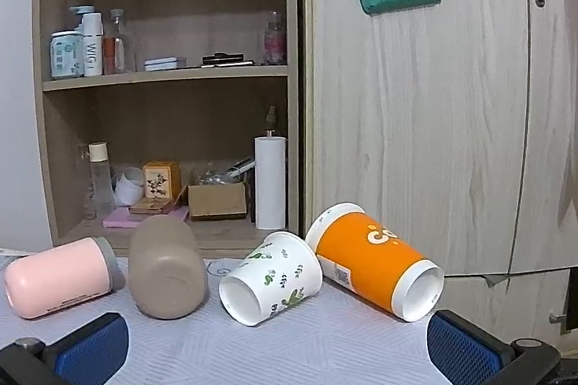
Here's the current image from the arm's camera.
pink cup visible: Yes
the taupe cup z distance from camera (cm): 40.8
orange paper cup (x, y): (374,269)
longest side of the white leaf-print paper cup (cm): 10.0
